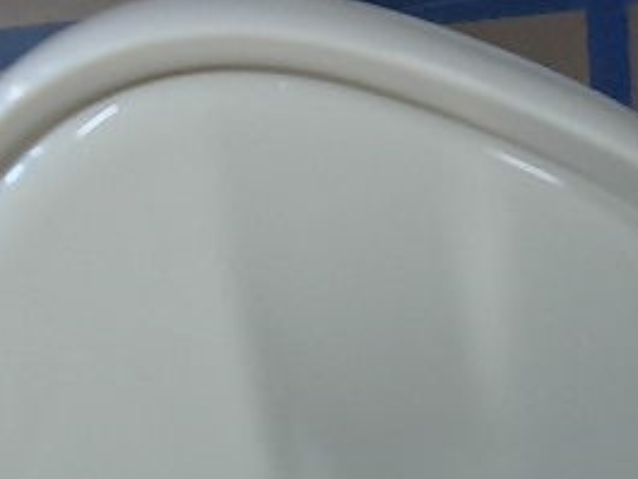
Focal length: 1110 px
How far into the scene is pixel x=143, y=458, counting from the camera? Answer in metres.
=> 0.165 metres
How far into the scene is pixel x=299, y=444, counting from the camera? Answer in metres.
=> 0.163 metres
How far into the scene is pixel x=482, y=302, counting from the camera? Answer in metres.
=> 0.157 metres
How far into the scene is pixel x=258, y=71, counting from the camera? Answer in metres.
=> 0.155 metres
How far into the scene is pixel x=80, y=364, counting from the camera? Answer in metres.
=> 0.162 metres
